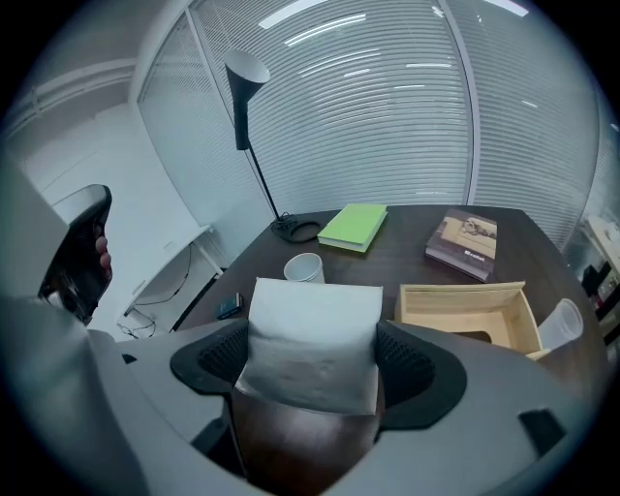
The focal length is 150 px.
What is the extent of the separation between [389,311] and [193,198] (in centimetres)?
158.3

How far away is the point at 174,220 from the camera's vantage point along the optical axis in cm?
114.4

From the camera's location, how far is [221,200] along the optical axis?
0.99m

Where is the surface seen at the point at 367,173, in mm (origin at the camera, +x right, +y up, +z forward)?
(257, 338, 579)

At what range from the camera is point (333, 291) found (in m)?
0.09

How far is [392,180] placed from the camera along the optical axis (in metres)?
0.56

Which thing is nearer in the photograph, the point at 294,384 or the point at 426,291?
the point at 294,384

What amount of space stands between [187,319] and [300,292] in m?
0.53

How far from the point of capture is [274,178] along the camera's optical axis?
0.75m

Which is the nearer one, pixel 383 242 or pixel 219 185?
pixel 383 242

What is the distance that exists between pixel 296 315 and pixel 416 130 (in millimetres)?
708

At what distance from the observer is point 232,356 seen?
2.45 inches

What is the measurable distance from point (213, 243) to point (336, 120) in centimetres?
165.3

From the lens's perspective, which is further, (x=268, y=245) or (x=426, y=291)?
(x=268, y=245)

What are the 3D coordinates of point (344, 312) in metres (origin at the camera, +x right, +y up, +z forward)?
(0.021, -0.037, 0.081)

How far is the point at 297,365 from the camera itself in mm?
74

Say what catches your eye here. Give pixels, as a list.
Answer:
- holder [470, 315]

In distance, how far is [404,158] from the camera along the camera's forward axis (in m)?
0.47
